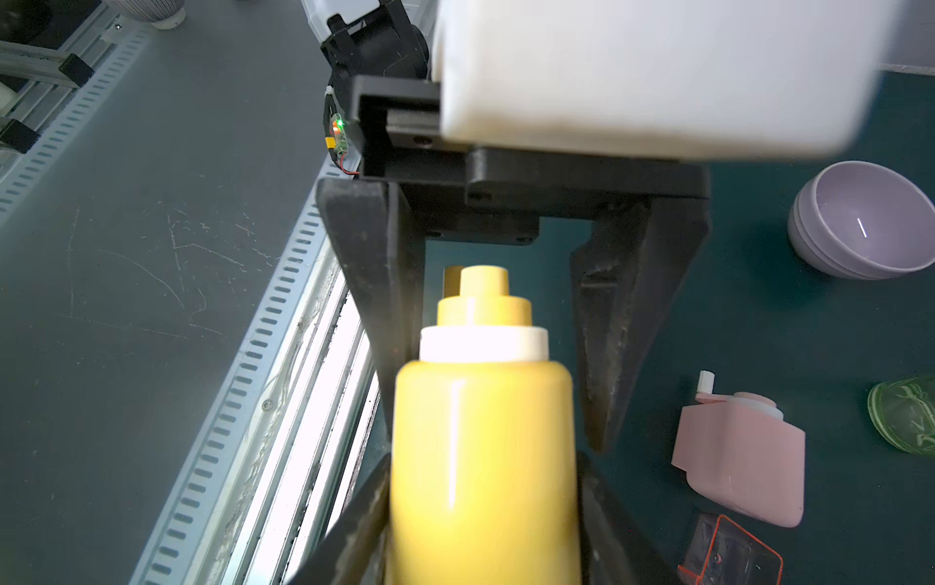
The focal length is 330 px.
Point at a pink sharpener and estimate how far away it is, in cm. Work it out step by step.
Position in the image: (738, 456)
Edge pixels: (723, 505), (770, 400)
Span in pixels = √((770 - 723)² + (505 - 400)²) = 115 px
Physical span ≈ 8.2 cm
Distance = focal length · physical span / span in pixels = 330 · 8.2 / 115 = 23.5 cm
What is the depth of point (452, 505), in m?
0.073
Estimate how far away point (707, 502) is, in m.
0.290
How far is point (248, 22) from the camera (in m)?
0.506
